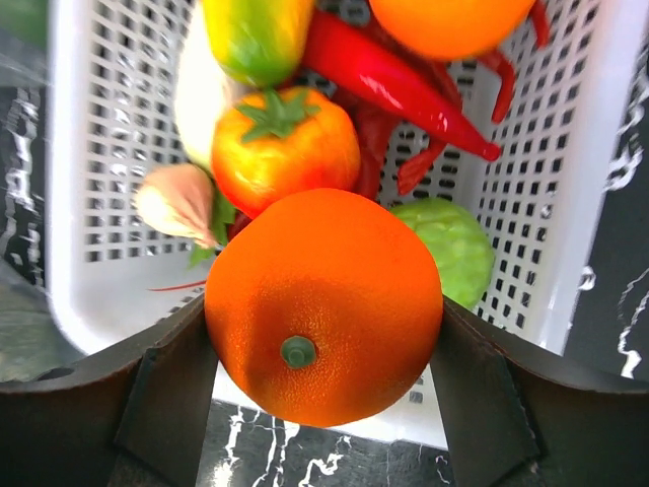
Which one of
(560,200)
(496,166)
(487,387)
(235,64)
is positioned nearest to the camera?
(487,387)

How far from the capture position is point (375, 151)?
23.2 centimetres

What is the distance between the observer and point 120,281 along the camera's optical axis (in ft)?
0.81

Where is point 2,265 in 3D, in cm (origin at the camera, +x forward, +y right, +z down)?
(32.7, -27.1, 1.5)

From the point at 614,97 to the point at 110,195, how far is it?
25.7 cm

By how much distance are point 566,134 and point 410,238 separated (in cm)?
10.5

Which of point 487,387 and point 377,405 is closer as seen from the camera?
point 487,387

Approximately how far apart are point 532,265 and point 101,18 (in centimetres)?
25.3

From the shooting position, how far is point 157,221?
238 mm

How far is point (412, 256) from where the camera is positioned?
0.368ft

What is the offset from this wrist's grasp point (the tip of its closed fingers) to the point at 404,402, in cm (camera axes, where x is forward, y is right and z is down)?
(4.8, 3.9, 5.8)

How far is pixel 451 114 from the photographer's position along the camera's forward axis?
0.659 feet

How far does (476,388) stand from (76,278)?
22.1 centimetres

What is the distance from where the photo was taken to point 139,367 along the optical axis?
81 millimetres

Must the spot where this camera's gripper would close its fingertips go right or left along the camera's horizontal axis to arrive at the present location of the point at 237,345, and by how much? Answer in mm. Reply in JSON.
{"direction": "left", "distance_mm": 23}

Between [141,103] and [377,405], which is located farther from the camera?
[141,103]

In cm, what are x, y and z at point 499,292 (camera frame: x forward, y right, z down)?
(20.9, 9.0, 2.4)

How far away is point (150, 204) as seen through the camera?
0.23m

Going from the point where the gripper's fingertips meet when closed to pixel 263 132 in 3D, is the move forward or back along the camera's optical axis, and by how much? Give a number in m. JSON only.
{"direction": "forward", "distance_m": 0.045}

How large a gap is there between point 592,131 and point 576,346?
0.554 ft

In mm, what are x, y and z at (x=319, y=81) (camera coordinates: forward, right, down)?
(248, -5, -104)

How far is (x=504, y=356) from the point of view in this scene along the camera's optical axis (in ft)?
0.27

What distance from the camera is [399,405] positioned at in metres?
0.20

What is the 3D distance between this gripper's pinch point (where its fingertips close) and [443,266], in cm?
7.9

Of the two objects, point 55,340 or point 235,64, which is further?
point 55,340

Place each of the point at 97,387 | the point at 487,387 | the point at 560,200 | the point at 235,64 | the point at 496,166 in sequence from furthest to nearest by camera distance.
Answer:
the point at 496,166 → the point at 235,64 → the point at 560,200 → the point at 487,387 → the point at 97,387

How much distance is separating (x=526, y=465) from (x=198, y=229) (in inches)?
8.23
